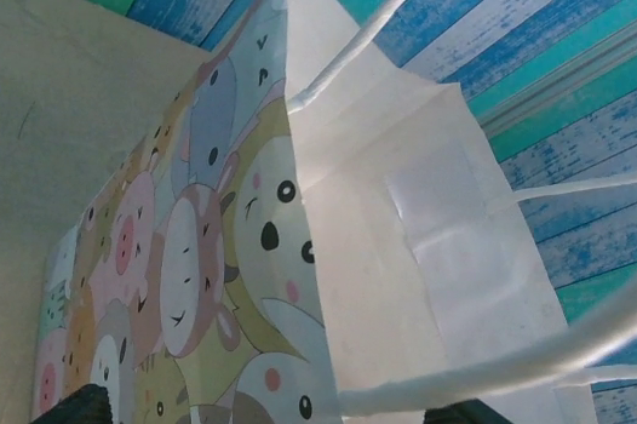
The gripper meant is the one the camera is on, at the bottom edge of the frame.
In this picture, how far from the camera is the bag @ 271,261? 10.9 centimetres.
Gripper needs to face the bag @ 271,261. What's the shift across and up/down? 0.1 centimetres right and 2.0 centimetres up.
